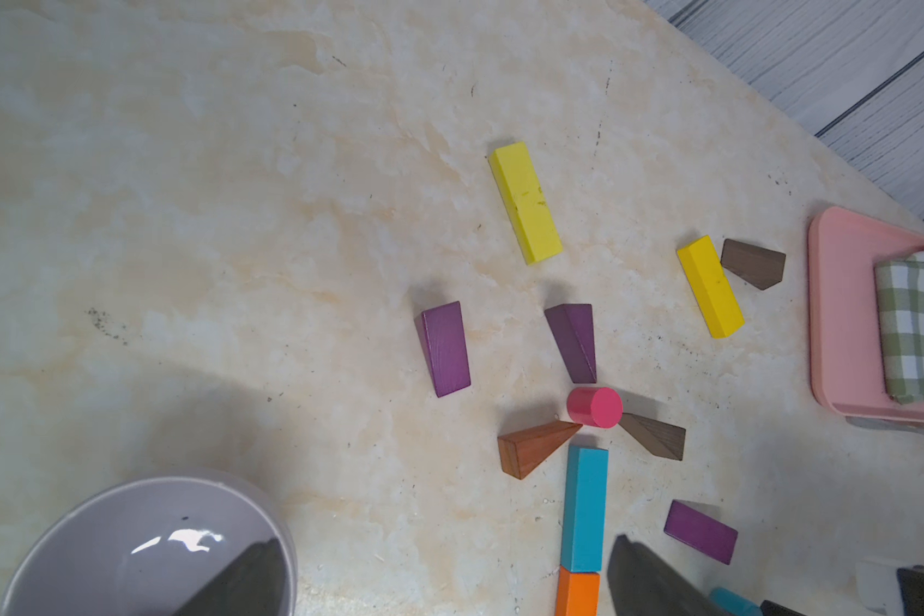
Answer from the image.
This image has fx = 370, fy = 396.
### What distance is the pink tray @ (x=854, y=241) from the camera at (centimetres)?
43.5

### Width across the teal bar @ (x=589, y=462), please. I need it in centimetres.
3.2

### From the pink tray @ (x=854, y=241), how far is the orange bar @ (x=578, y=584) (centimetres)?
50.8

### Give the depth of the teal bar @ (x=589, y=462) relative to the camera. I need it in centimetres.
29.4

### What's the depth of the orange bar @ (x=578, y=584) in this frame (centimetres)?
28.5

